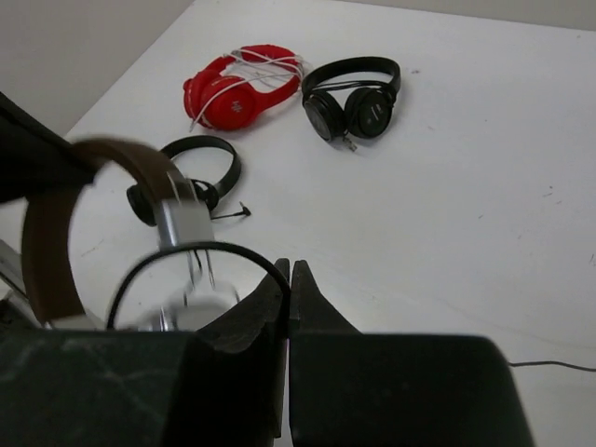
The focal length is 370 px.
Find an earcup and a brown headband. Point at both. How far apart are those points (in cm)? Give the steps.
Earcup: pixel (369, 109), depth ~ 49.1 cm
Brown headband: pixel (50, 289), depth ~ 25.9 cm
Offset in the image plane ~ 33.4 cm
Depth offset = 49.1 - 25.9 = 23.2 cm
Straight-line distance = sqrt(offset in the image plane**2 + depth offset**2) = sqrt(33.4**2 + 23.2**2) = 40.7 cm
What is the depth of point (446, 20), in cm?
60.7
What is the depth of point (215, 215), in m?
0.53
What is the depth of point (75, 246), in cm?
56.4
